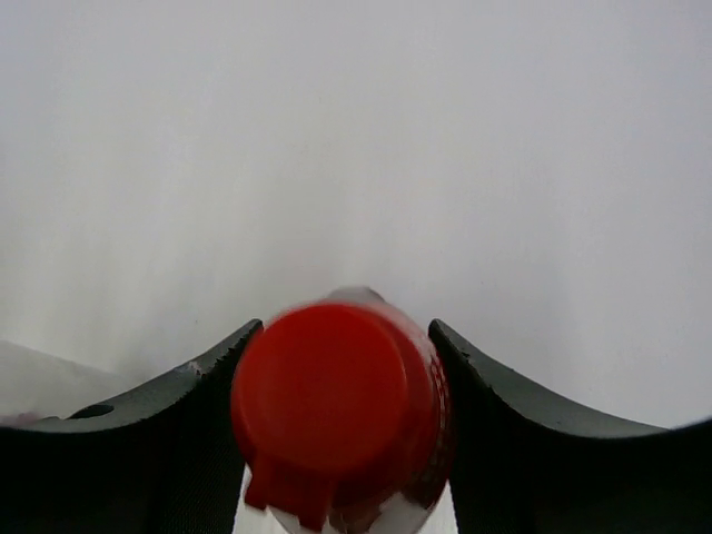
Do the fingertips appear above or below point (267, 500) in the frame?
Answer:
Above
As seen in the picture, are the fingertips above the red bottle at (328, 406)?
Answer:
Yes
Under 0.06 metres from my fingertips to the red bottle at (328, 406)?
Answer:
No
